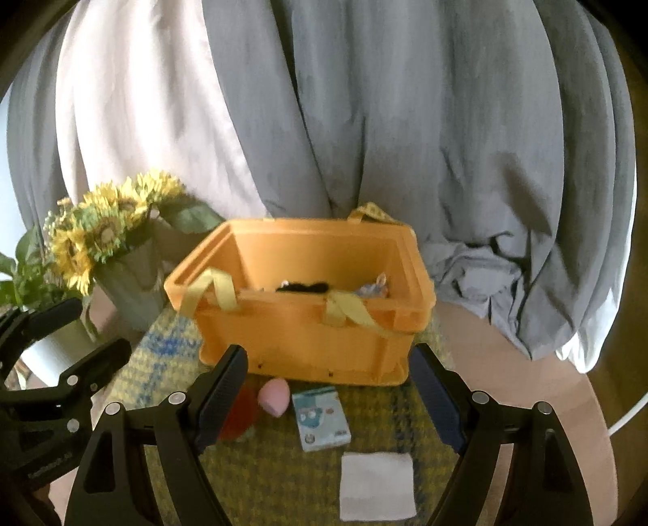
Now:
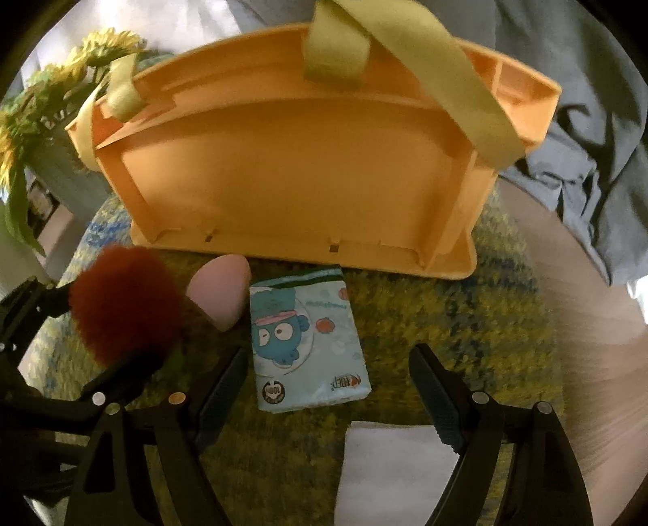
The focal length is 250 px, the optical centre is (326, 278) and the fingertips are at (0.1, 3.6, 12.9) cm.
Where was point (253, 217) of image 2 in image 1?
[288, 359]
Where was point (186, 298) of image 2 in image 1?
[258, 402]
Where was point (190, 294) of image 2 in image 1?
[260, 400]
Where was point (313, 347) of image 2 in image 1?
[325, 420]
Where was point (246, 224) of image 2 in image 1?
[282, 361]
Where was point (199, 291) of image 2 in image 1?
[267, 398]
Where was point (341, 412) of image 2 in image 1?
[338, 450]
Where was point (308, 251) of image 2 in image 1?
[317, 376]
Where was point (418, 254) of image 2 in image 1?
[374, 374]
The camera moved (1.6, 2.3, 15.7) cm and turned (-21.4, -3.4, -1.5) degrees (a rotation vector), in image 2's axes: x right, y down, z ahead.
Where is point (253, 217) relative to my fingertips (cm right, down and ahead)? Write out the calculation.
Match in image 1: (288, 359)
Lens distortion: small
With the camera's turn undone = (288, 359) rotated by (21.4, 3.4, 1.5) degrees = (304, 262)
Parallax in x = 304 - 253 = 51 px
Pixels from centre = 304 - 326 = -22 px
Depth = (focal length × move right - pixels from centre × move ahead) / parallax = (250 × 1.6 - (-22) × 15.7) / 51 = (400 - (-345.4)) / 51 = 745.4 / 51 = 14.6 cm
Right of the camera ≈ -4.5 cm
Down from the camera ≈ -3.8 cm
From the fingertips = (right, down, depth) - fingertips = (-4.5, -3.8, 14.6) - (0.1, 3.6, 12.9) = (-4.6, -7.4, 1.7) cm
Is that point where the fingertips would close? no
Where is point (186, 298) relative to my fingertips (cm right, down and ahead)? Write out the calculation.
Match in image 1: (258, 402)
Lens distortion: significant, but it mostly cancels in the depth
With the camera's turn undone = (258, 402) rotated by (21.4, 3.4, 1.5) degrees = (278, 298)
Parallax in x = 278 - 186 = 92 px
Pixels from centre = 278 - 326 = -48 px
Depth = (focal length × move right - pixels from centre × move ahead) / parallax = (250 × 1.6 - (-48) × 15.7) / 92 = (400 - (-753.6)) / 92 = 1153.6 / 92 = 12.5 cm
Right of the camera ≈ -7.9 cm
Down from the camera ≈ 1.1 cm
From the fingertips = (right, down, depth) - fingertips = (-7.9, 1.1, 12.5) - (0.1, 3.6, 12.9) = (-8.0, -2.5, -0.4) cm
Is that point where the fingertips would close? no
